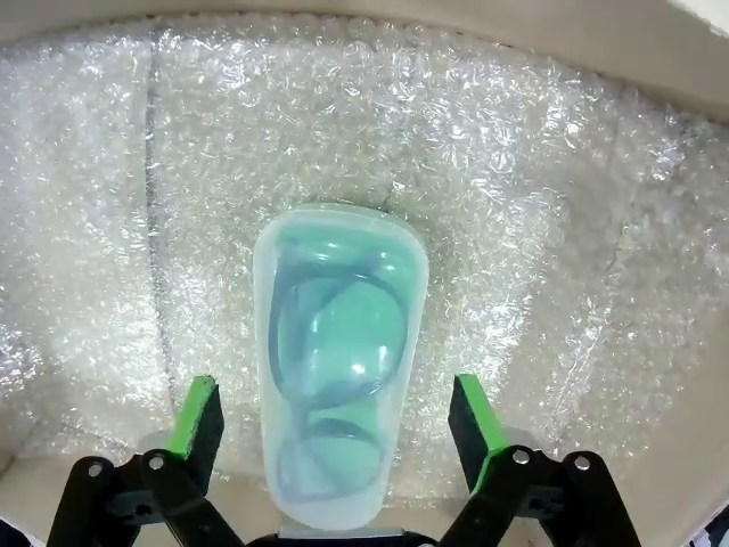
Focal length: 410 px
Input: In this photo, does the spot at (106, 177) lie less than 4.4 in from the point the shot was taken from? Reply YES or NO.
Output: NO
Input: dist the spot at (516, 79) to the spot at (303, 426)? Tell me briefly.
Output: About 6.3 in.
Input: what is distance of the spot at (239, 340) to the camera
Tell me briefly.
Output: Somewhere near 7.0 in.
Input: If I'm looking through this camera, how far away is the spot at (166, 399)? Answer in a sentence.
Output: I'd say 7.7 in.
